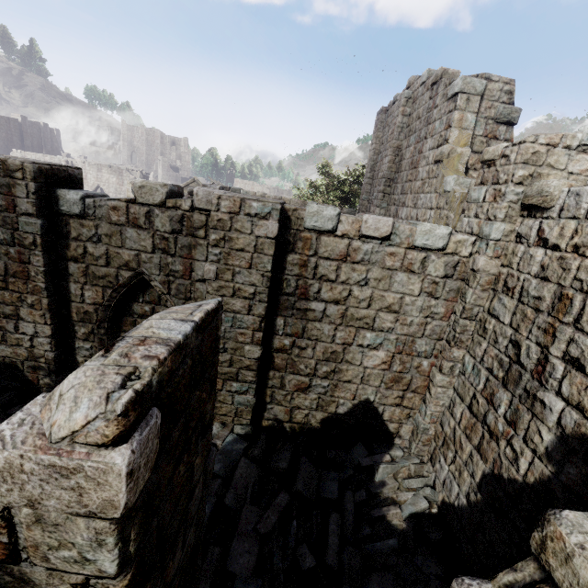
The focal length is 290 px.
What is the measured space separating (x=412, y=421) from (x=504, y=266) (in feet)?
13.8

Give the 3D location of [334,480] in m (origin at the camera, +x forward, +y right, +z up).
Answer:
(6.39, 0.89, -4.04)

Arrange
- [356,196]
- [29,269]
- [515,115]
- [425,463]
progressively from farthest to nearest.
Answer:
[356,196] → [515,115] → [425,463] → [29,269]

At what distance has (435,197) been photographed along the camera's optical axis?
29.6 ft

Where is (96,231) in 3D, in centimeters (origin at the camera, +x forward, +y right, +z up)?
(612, -410, 129)

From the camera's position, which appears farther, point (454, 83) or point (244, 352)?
point (454, 83)

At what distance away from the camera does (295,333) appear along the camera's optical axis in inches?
262

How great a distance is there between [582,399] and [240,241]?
5640 mm

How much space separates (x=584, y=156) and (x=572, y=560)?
5998mm

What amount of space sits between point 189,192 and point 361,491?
1896cm

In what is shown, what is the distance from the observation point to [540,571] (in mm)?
2486

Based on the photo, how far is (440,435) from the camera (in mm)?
6738

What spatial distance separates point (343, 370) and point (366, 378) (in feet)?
1.92

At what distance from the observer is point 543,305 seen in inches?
180

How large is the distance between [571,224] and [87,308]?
916cm

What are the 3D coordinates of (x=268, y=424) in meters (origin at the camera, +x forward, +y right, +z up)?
(7.46, -0.64, -3.30)

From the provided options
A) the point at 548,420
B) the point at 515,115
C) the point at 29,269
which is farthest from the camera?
the point at 515,115

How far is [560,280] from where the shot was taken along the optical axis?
4332mm

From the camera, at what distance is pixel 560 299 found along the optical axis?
428 centimetres

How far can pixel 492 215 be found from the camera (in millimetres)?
5613

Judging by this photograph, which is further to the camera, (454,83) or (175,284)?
(454,83)

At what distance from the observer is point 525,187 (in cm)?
525
